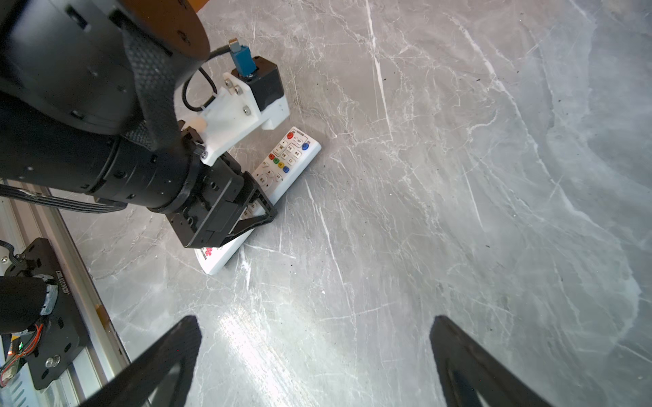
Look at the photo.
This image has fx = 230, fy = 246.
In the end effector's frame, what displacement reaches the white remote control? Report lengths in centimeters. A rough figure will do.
2 cm left, then 1 cm up, then 21 cm forward
